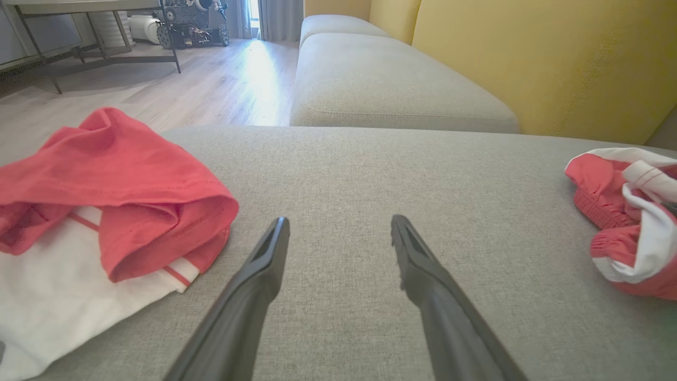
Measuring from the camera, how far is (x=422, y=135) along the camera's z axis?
0.387m

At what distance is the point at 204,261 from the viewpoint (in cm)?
18.4

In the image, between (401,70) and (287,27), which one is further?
(287,27)

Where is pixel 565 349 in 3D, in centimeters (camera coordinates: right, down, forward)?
(14.5, 9.5, 15.8)

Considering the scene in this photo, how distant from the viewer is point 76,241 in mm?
153

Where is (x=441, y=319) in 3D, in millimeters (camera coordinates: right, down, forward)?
(25, 29, 63)

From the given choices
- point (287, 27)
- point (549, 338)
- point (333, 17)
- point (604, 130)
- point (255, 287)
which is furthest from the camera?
point (287, 27)

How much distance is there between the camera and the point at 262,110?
1.423 meters

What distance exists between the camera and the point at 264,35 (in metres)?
3.199

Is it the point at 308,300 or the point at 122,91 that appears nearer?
the point at 308,300

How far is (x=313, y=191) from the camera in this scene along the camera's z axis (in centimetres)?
25.9

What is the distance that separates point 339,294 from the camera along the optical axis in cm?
17.7

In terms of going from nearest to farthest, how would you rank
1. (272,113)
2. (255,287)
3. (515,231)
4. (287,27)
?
(255,287), (515,231), (272,113), (287,27)

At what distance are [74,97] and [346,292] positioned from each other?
2.091 m

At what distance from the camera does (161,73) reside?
1.842m

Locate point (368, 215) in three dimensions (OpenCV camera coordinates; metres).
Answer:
(0.027, 0.012, 0.235)

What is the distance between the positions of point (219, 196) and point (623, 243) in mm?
279

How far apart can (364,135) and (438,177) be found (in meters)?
0.137

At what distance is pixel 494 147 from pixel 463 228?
0.206 m

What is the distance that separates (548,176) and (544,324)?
209 mm

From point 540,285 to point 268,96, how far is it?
5.565ft

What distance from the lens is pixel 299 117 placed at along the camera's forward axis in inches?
23.60

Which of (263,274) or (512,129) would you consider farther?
(512,129)
